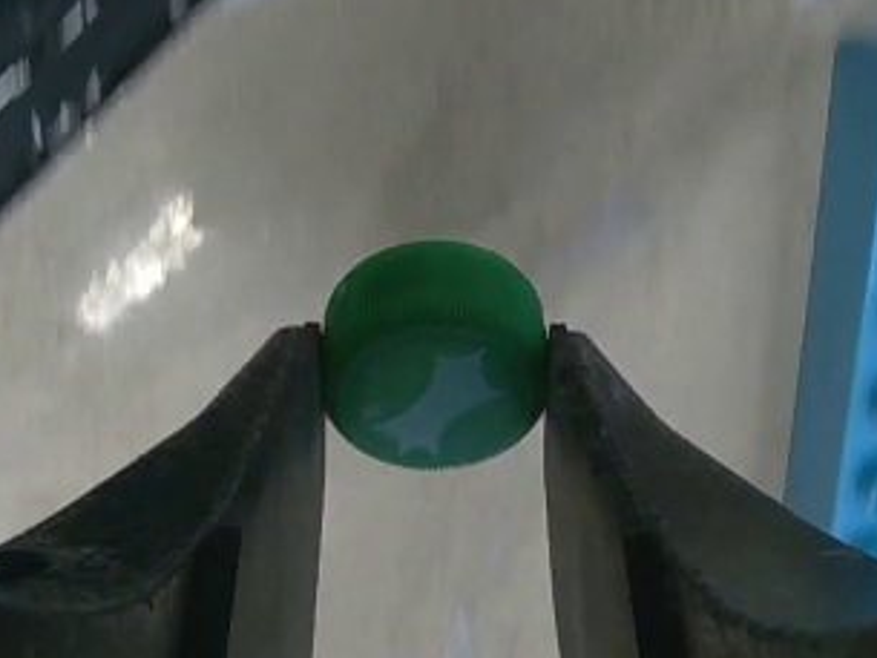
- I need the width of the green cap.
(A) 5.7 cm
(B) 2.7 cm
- (B) 2.7 cm
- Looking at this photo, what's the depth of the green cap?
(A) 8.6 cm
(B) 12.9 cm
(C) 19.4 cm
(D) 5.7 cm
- (B) 12.9 cm
